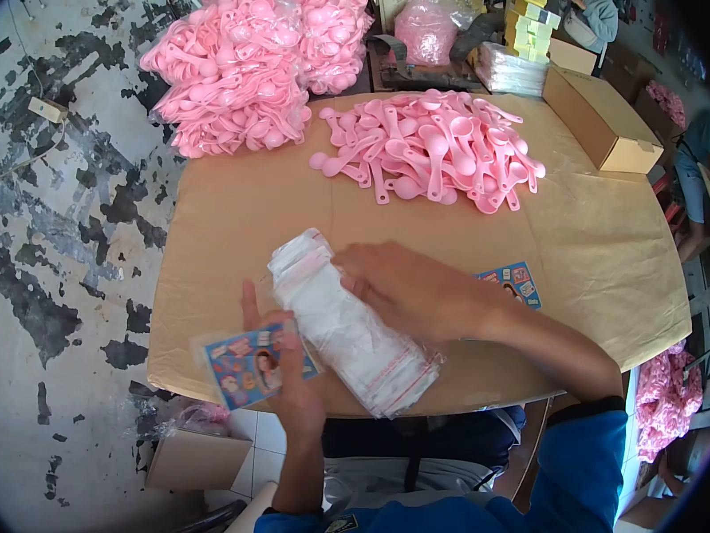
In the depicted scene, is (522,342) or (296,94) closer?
(522,342)

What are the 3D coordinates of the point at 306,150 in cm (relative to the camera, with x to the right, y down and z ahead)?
(-8.8, -21.5, 46.8)

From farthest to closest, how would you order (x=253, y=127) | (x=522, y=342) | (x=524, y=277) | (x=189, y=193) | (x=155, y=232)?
1. (x=155, y=232)
2. (x=189, y=193)
3. (x=253, y=127)
4. (x=524, y=277)
5. (x=522, y=342)

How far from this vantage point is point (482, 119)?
0.393 meters

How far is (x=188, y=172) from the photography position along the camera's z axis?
0.502 m

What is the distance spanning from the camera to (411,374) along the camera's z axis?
27.4cm

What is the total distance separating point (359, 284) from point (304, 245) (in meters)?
0.158

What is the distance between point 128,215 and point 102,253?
0.180m

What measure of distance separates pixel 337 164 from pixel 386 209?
0.110 metres

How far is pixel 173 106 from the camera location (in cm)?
37.7

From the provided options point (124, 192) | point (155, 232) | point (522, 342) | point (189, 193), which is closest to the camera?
point (522, 342)

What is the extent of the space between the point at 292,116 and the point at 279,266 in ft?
0.950

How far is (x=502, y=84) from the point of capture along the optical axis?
0.469 m

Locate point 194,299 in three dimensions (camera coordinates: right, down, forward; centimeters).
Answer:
(-26.0, 5.5, 38.6)

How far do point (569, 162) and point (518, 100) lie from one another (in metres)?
0.196

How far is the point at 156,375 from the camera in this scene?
337 mm

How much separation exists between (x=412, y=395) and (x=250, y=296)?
0.201 m

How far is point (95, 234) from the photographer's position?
570 mm

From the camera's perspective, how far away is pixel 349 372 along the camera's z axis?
0.940 ft

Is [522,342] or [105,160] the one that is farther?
[105,160]

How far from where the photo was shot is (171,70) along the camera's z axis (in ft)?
1.038

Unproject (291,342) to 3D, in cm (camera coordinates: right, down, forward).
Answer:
(-5.0, 6.1, 20.9)

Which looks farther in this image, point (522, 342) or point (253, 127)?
point (253, 127)
